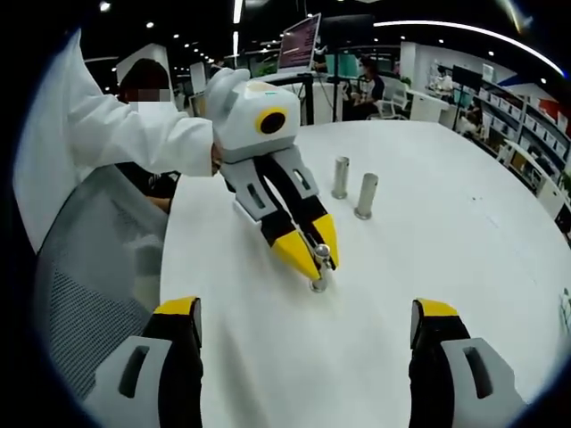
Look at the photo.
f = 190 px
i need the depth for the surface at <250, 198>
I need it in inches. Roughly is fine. 6in
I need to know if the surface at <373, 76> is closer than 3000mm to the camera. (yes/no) yes
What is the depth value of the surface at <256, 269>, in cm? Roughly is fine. 21cm
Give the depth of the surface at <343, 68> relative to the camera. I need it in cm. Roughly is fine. 133cm
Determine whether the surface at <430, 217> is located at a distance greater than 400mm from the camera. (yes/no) no
